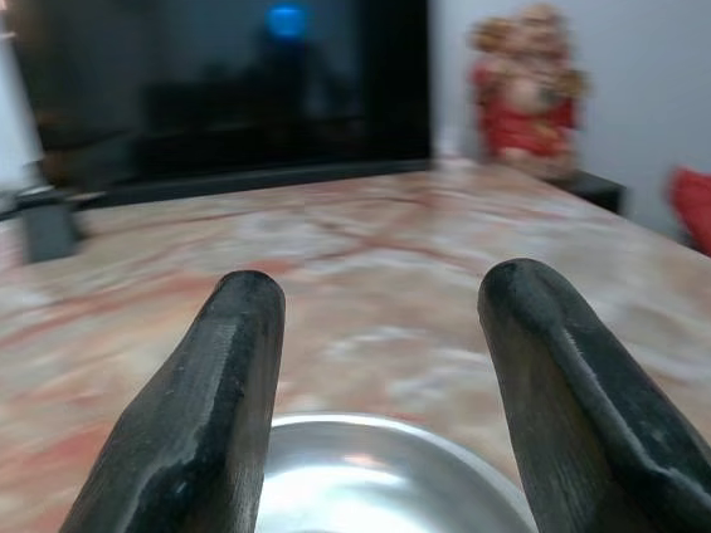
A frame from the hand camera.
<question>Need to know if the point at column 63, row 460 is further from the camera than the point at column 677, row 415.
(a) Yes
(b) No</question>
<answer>a</answer>
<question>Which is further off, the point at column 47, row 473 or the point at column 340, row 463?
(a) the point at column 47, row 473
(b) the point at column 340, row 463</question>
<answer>a</answer>
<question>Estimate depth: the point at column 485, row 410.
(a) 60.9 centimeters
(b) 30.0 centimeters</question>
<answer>b</answer>
